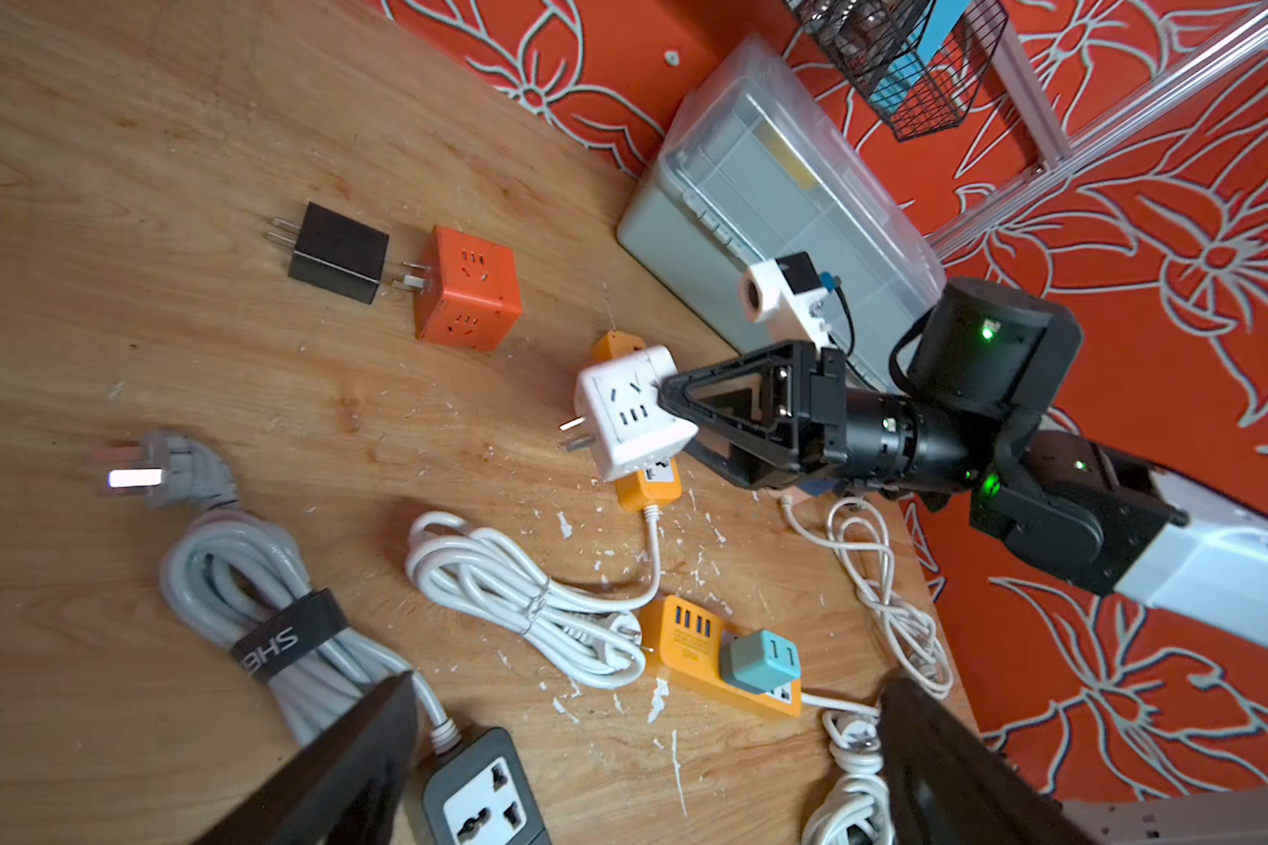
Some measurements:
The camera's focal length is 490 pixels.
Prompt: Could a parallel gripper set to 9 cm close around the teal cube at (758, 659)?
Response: yes

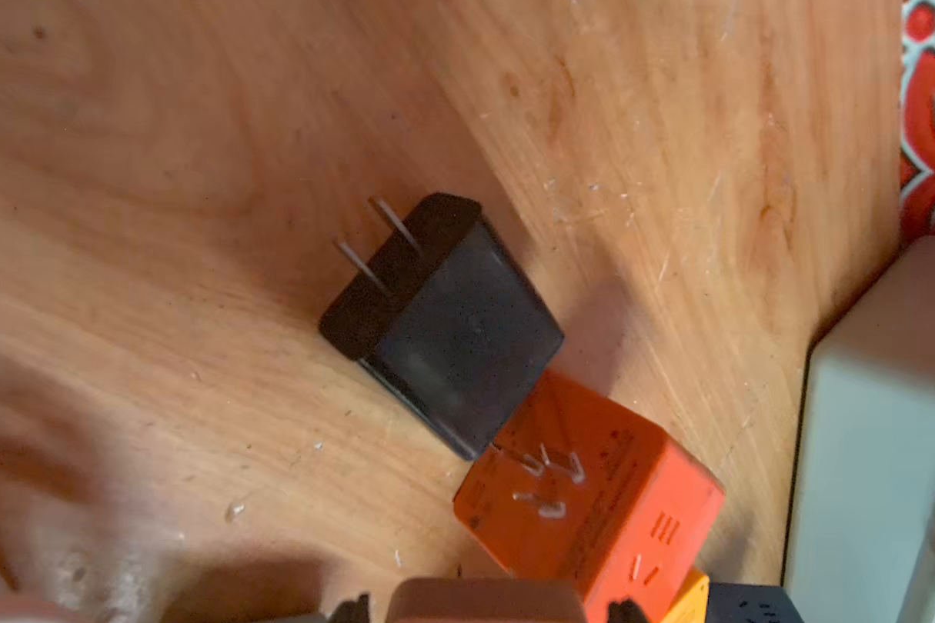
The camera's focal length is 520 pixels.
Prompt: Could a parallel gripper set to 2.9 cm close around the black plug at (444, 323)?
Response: no

